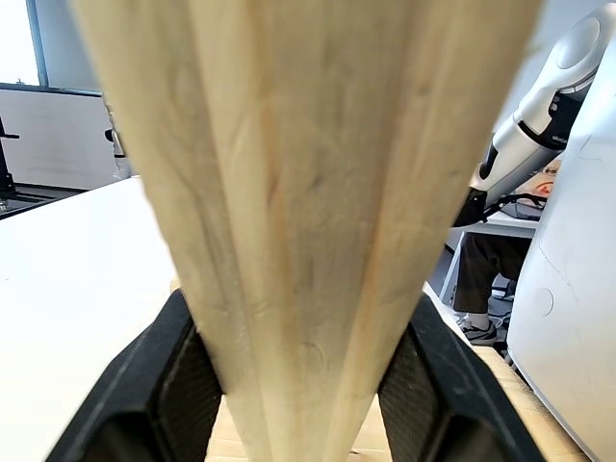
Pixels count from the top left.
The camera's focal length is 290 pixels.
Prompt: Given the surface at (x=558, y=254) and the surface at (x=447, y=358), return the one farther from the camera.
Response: surface at (x=558, y=254)

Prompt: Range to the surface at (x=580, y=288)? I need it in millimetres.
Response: 198

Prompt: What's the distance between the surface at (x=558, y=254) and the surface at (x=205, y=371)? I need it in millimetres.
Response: 261

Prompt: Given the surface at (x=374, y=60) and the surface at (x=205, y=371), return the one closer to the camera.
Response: surface at (x=374, y=60)

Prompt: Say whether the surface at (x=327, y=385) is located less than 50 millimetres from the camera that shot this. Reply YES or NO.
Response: NO

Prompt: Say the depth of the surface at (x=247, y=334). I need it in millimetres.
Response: 62

